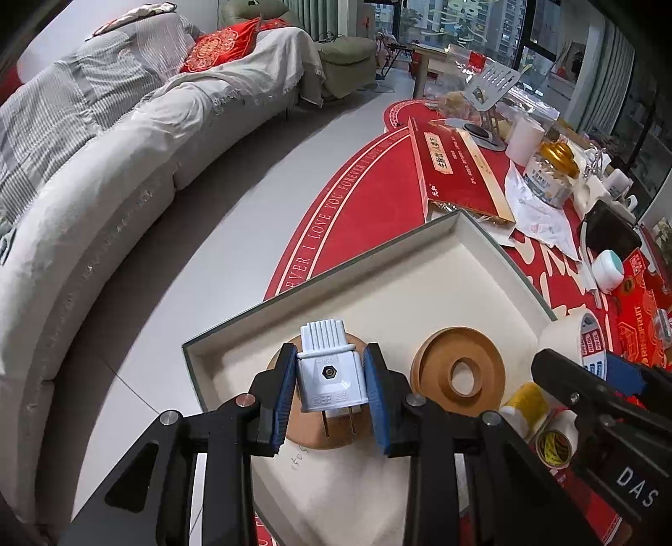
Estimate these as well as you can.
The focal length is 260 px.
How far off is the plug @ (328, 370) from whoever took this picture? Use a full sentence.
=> The z-distance from the camera to the plug @ (328, 370) is 109 millimetres.
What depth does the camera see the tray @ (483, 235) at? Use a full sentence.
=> The distance between the camera and the tray @ (483, 235) comes out to 223 millimetres.
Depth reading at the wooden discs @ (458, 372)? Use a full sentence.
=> From the viewpoint of this photo, the wooden discs @ (458, 372) are 181 millimetres away.
